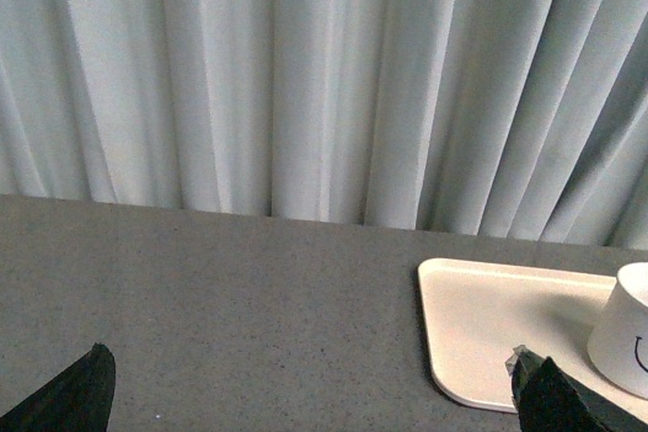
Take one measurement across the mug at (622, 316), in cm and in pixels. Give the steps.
Physical span ~ 10.7 cm
Edge pixels: (622, 266), (622, 389)
Span in pixels = 389 - 266 = 123 px
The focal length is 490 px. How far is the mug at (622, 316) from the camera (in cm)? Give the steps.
Depth = focal length * physical span / span in pixels = 490 * 10.7 / 123 = 42.6 cm
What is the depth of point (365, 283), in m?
0.565
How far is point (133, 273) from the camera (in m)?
0.574
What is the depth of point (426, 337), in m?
0.482
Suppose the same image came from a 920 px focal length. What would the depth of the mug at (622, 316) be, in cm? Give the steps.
Depth = focal length * physical span / span in pixels = 920 * 10.7 / 123 = 80.0 cm
